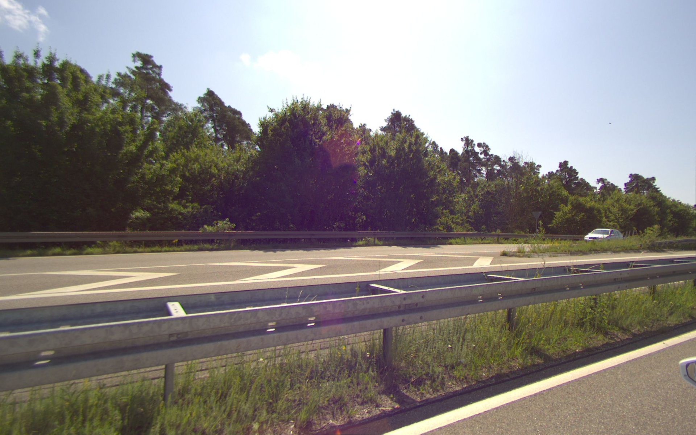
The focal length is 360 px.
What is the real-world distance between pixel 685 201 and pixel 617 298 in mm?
80588

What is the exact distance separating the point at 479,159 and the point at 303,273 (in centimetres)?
6185

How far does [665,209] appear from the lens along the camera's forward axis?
209 ft

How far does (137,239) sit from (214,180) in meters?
5.50

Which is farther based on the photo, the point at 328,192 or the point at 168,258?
the point at 328,192

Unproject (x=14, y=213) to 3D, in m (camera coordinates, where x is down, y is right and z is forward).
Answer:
(-0.23, -12.99, 13.78)

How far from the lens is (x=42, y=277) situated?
24.6ft

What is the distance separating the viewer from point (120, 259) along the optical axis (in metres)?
10.7

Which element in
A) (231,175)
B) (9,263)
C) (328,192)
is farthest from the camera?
(328,192)

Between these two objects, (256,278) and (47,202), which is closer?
(256,278)

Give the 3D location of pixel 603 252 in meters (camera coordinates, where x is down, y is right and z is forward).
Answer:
(1.47, 11.78, 16.67)

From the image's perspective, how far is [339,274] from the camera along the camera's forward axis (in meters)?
8.95

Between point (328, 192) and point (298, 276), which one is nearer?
point (298, 276)

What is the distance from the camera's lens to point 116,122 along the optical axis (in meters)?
16.1

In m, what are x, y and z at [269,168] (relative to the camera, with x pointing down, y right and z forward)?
(-2.93, -4.80, 20.96)

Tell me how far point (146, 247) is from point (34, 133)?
5843 millimetres

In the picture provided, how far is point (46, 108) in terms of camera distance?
45.1 ft

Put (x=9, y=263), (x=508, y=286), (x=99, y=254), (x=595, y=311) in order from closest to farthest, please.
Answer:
(x=508, y=286)
(x=595, y=311)
(x=9, y=263)
(x=99, y=254)

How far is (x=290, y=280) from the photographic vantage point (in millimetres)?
7818

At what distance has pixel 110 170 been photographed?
15.3m

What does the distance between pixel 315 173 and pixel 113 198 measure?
10.4 metres

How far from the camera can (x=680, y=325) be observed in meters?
5.24

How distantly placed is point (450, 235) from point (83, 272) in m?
24.4
